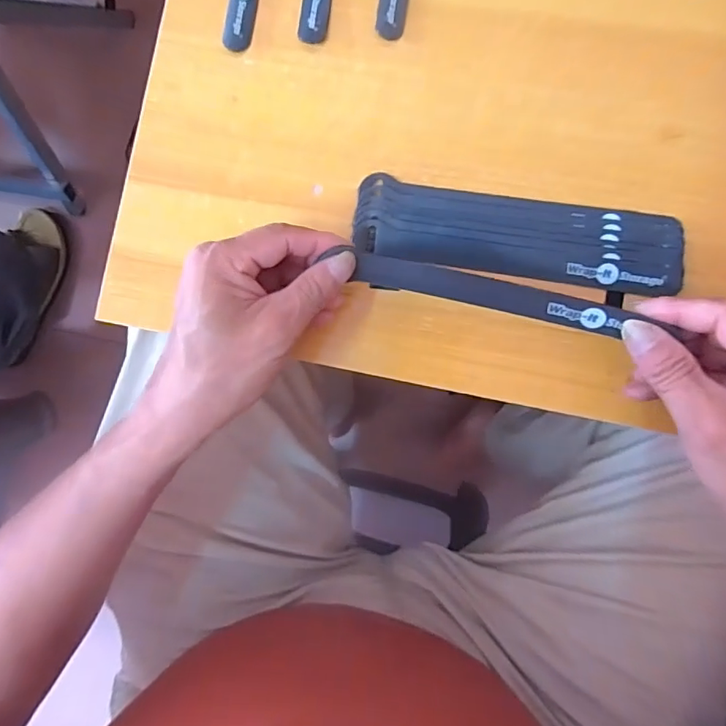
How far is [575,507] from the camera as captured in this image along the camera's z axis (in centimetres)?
42.8

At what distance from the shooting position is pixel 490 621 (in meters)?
0.43

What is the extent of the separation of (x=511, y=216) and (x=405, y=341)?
10.6 centimetres

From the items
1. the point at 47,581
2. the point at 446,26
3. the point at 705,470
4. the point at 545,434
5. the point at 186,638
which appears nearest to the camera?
the point at 705,470

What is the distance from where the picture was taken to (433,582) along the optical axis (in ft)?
1.46

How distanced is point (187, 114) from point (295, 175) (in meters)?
0.09

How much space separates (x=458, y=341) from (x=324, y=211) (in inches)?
4.83

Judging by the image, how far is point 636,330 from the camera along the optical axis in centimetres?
26.9

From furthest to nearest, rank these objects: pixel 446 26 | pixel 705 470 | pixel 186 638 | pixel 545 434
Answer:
pixel 545 434 > pixel 186 638 > pixel 446 26 > pixel 705 470

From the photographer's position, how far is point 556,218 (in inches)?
12.33

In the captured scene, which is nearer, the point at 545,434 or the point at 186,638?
the point at 186,638

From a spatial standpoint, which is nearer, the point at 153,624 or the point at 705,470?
the point at 705,470

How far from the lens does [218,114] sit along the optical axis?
327 mm

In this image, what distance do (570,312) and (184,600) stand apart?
32.7 cm

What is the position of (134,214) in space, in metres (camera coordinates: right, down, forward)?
(-0.155, -0.103, 0.333)

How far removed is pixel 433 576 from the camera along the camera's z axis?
45.0cm

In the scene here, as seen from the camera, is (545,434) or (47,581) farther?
(545,434)

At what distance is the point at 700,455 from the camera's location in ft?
0.82

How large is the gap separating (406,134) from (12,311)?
42.7cm

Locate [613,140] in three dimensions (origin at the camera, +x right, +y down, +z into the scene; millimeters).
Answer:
(162, -145, 308)

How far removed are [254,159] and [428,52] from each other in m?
0.14

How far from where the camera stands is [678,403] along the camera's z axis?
25.5 centimetres

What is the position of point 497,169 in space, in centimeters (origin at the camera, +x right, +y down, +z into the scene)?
(8.9, -12.9, 31.8)
